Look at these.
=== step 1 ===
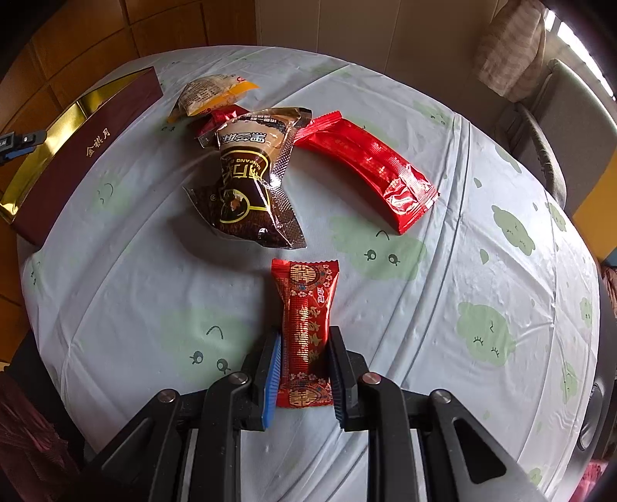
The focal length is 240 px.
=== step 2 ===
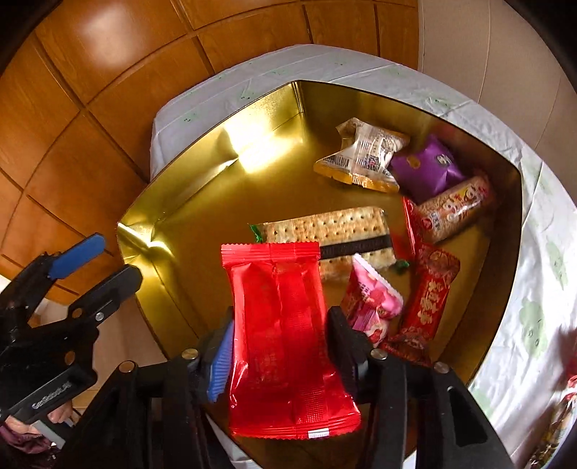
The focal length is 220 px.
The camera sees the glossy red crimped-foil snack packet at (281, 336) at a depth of 0.102 m.
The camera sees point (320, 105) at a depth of 0.225 m.
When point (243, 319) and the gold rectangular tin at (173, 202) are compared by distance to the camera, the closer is point (243, 319).
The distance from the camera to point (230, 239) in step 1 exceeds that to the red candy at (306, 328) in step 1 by 0.031 m.
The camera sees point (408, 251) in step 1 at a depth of 0.145 m.
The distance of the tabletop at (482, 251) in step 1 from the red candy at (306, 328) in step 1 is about 0.155 m.
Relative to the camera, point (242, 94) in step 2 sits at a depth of 0.327 m.
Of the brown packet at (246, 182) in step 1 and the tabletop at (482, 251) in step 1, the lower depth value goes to the brown packet.
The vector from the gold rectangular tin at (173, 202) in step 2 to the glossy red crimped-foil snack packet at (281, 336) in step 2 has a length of 0.188 m.
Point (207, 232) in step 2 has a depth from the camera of 0.198 m.
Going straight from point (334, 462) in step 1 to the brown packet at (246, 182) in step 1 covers 0.157 m.
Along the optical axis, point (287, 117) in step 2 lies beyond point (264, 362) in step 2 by 0.150 m.
